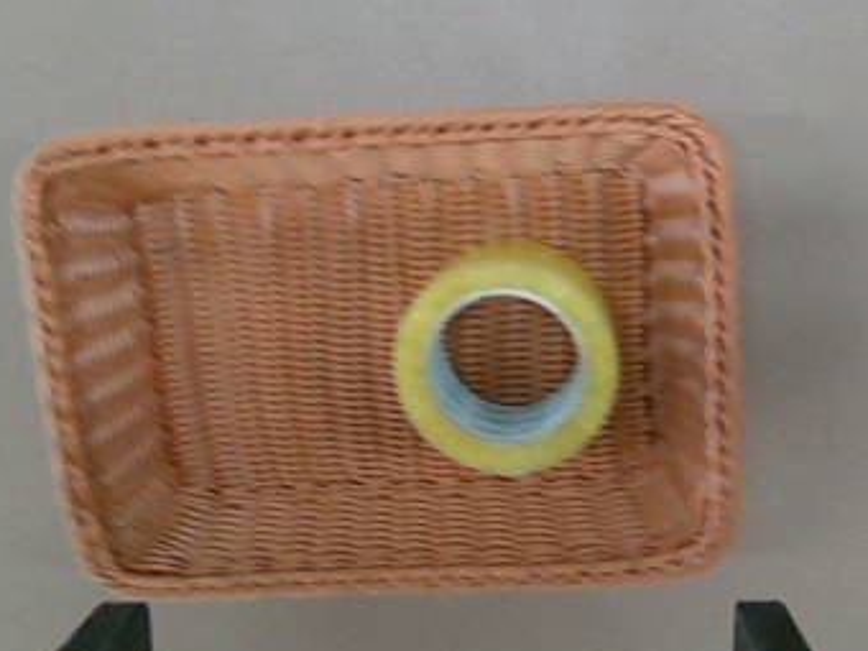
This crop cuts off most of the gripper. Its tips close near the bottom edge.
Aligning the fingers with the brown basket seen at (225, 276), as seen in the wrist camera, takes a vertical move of 1.4 centimetres up.
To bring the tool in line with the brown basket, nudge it left.
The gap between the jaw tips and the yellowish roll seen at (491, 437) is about 34.1 centimetres.
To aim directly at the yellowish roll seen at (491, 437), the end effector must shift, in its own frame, down.
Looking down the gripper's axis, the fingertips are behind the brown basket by 38.2 centimetres.
